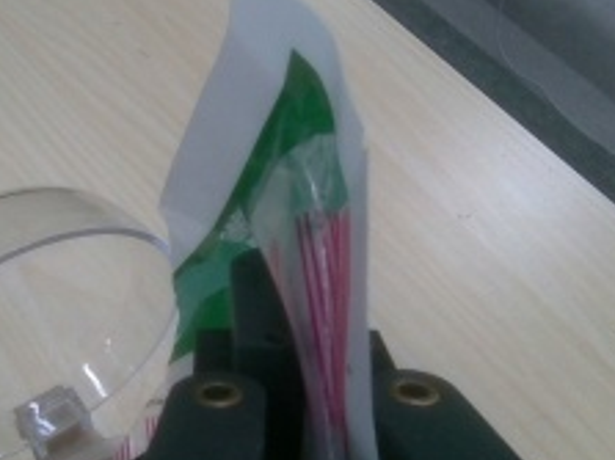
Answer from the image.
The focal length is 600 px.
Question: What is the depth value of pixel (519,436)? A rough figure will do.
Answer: 33 cm.

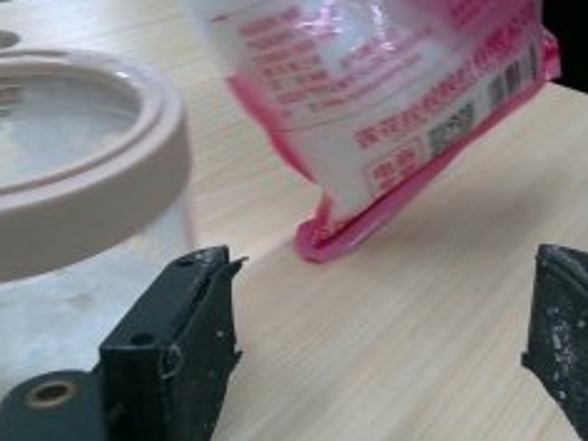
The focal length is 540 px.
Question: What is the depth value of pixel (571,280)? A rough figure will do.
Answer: 8 cm.

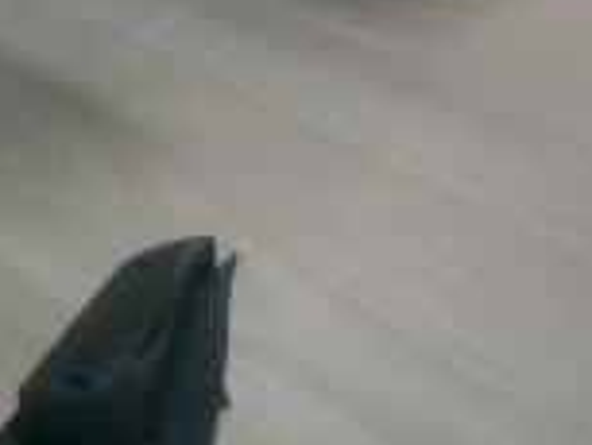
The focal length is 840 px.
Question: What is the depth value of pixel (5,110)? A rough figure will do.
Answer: 25 cm.

